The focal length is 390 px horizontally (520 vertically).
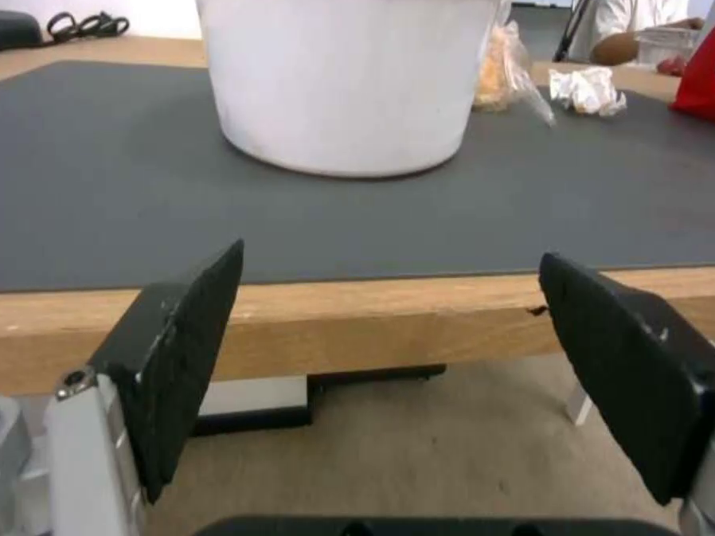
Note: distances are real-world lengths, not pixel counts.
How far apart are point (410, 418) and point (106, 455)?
1134mm

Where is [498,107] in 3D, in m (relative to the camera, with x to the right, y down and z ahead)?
(0.144, -0.124, 0.394)

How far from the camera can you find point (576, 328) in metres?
0.104

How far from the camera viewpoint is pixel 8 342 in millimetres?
132

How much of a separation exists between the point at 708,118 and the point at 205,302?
0.594 metres

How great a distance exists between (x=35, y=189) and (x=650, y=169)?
409 millimetres

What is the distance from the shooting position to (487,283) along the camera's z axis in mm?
171

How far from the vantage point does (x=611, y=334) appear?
0.299 feet

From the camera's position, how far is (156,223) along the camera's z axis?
18.4 cm

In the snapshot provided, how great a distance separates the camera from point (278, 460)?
1015 mm

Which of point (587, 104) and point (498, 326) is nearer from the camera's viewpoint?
point (498, 326)

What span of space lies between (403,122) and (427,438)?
978mm

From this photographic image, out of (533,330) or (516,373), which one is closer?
(533,330)

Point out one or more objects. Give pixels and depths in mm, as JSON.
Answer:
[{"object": "bowl", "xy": [337, 73], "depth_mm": 202}]

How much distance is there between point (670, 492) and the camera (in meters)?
0.077

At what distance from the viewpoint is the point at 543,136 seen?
34.4 cm

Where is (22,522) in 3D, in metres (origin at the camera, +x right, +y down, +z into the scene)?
(-0.063, 0.036, 0.073)

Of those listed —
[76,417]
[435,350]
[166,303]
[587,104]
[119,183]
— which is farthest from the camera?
[587,104]
